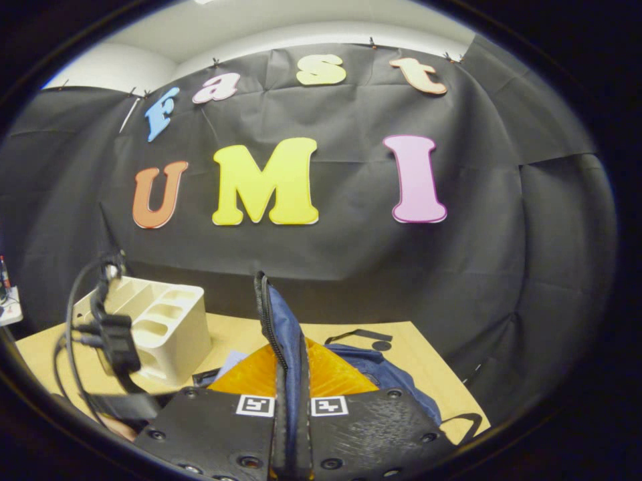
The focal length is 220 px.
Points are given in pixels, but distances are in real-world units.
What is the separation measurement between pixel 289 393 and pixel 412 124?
77.3 centimetres

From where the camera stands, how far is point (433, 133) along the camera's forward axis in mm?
553

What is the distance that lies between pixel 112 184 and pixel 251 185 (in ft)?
2.816

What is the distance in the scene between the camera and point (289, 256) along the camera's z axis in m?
0.642

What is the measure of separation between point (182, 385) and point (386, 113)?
1.005 m

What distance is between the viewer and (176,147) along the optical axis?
67.9cm

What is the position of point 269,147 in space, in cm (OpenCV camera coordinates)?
(-15.5, -34.7, 64.1)

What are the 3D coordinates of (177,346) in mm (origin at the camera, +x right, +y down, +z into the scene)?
(-262, 221, 297)

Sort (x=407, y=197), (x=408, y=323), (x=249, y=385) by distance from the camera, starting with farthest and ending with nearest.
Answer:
(x=408, y=323) > (x=407, y=197) > (x=249, y=385)

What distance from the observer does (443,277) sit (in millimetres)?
600

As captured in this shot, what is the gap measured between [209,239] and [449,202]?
0.765 metres

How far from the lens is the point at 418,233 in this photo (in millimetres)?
590

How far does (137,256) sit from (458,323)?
4.237ft

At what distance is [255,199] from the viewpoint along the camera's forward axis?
650 millimetres

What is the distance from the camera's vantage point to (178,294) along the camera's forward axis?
0.438 metres

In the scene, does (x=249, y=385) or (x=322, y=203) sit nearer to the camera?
(x=249, y=385)

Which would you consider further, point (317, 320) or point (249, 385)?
point (317, 320)

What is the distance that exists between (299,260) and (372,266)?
21.3 cm

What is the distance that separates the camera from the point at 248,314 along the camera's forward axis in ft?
2.216

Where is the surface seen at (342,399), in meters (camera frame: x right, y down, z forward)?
(0.010, 0.064, 0.059)

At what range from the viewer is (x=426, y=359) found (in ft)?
1.458

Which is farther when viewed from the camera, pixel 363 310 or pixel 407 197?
pixel 363 310

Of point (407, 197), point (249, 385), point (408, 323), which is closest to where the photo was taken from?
point (249, 385)
